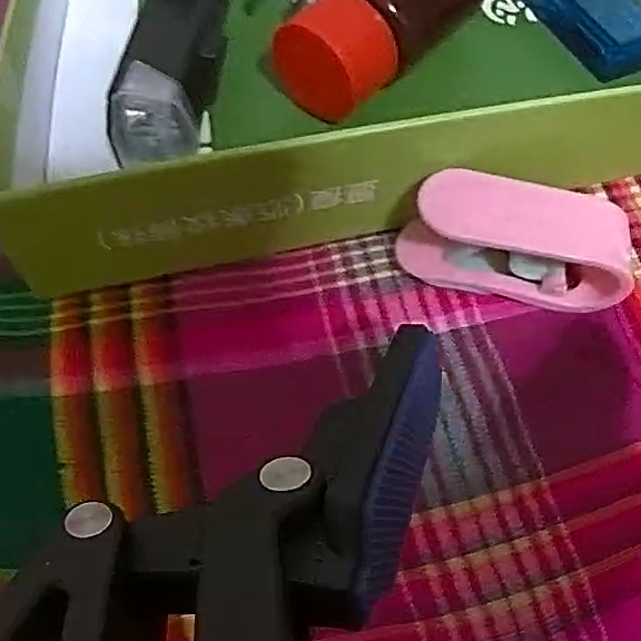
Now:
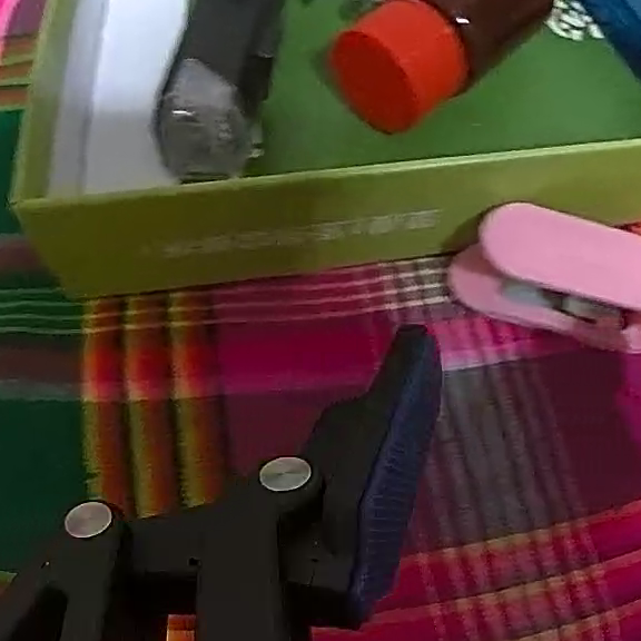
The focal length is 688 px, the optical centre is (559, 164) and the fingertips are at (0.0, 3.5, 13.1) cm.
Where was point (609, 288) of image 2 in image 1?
[550, 243]
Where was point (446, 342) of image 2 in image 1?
[397, 314]
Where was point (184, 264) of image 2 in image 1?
[139, 252]
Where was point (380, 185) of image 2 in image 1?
[317, 155]
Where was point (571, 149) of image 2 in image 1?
[499, 109]
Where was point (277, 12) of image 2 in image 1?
[221, 19]
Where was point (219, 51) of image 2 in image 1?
[165, 54]
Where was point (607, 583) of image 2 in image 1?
[574, 542]
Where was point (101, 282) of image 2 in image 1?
[62, 274]
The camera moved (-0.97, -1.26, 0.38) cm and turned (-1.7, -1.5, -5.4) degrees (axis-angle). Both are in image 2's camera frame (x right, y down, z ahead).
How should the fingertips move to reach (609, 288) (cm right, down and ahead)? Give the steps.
Match in image 1: (550, 243)
Lens distortion: small
Without the rotation = (550, 243) rotated by (1.7, 1.5, 5.4) degrees = (562, 222)
Parallax in y = 222 - 288 = -66 px
Pixels from centre = 222 - 164 = 58 px
Depth = (focal length · move down - pixels from centre · move ahead) / parallax = (688 · (-1.26) - 58 · 0.38) / (-66) = (-866.88 - 22.04) / (-66) = -888.92 / (-66) = 13.5 cm
Right of the camera = (x - centre x) · depth / focal length = (609 - 559) · 13.5 / 688 = 1.0 cm
Down from the camera = (y - centre y) · depth / focal length = (288 - 164) · 13.5 / 688 = 2.4 cm
From the fingertips = (right, down, depth) - fingertips = (1.0, 2.4, 13.5) - (0.0, 3.5, 13.1) = (1.0, -1.1, 0.4) cm
Between the fingers? maybe
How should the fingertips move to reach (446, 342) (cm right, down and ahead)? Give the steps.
Match in image 1: (397, 314)
Lens distortion: small
Without the rotation = (397, 314) rotated by (1.7, 1.5, 5.4) degrees = (404, 277)
Parallax in y = 277 - 342 = -65 px
Pixels from centre = 277 - 164 = 113 px
Depth = (focal length · move down - pixels from centre · move ahead) / parallax = (688 · (-1.26) - 113 · 0.38) / (-65) = (-866.88 - 42.94) / (-65) = -909.82 / (-65) = 14.0 cm
Right of the camera ≈ -2.4 cm
Down from the camera ≈ 3.8 cm
From the fingertips = (right, down, depth) - fingertips = (-2.4, 3.8, 14.0) - (0.0, 3.5, 13.1) = (-2.4, 0.3, 0.9) cm
Between the fingers? maybe
